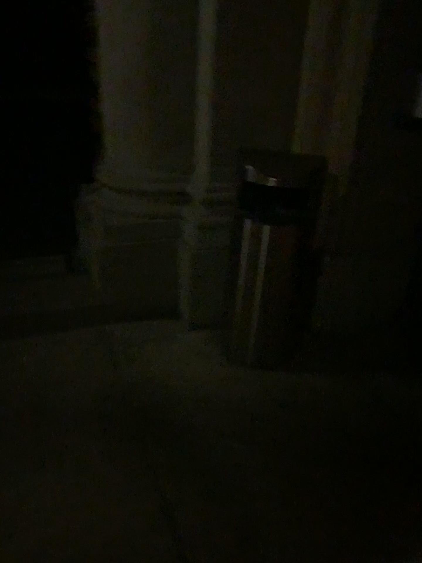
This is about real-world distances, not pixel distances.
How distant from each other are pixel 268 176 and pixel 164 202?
30.7 inches

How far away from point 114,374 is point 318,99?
167 centimetres

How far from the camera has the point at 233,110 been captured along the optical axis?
241 cm

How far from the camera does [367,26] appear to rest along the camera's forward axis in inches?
82.3

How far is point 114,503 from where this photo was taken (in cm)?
165

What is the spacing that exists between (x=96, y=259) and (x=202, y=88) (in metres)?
1.03

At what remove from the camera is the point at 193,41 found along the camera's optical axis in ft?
7.46

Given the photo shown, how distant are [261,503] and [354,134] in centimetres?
173

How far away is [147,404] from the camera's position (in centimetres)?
211

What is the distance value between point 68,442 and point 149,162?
4.78 feet

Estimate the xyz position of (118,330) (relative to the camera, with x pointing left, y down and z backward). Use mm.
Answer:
(511, 304, -2619)

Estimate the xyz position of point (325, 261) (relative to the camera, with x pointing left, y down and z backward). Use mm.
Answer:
(-638, -76, -2600)

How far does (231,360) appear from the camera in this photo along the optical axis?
239 cm

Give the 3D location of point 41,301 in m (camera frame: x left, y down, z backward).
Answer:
(0.94, 0.15, -2.62)

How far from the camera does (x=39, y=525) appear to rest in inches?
61.6

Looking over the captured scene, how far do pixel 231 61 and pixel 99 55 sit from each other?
0.66 meters

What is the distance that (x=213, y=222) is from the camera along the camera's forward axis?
2455 mm

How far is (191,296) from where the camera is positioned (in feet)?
8.65
